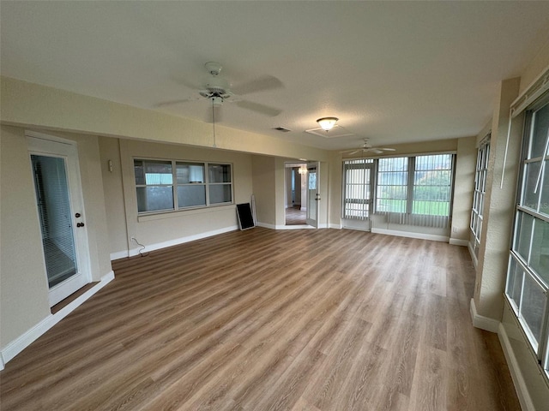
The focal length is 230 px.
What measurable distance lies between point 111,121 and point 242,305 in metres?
2.60

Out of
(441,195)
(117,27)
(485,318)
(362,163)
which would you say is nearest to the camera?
(117,27)

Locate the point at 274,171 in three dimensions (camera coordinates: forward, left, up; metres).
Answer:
(6.66, 0.01, 1.00)

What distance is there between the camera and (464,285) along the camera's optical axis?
3.22 m

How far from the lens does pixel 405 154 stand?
222 inches

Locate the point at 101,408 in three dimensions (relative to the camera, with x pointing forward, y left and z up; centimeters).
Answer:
(154, 118, -140)

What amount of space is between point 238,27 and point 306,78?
0.83 meters

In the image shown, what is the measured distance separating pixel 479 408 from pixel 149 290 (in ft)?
11.7

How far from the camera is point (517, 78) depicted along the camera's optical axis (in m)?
2.01

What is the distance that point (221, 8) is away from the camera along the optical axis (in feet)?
3.87

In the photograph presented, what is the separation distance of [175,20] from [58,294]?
3251 mm

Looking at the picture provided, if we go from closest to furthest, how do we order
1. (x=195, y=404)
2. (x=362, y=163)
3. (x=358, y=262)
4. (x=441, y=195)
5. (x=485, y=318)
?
(x=195, y=404) → (x=485, y=318) → (x=358, y=262) → (x=441, y=195) → (x=362, y=163)

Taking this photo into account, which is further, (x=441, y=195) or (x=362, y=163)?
(x=362, y=163)

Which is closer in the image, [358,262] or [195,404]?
[195,404]

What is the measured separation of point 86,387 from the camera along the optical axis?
67.4 inches

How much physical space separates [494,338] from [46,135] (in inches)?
200

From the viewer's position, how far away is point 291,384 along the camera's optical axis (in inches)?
67.4

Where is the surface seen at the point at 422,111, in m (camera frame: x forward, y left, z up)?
(3.00, -1.97, 1.25)

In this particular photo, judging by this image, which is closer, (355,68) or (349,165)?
(355,68)

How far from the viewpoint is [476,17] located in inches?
49.8

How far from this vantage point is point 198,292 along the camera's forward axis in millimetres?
3119

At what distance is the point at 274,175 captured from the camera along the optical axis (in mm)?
6672

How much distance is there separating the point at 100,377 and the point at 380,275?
3581 mm
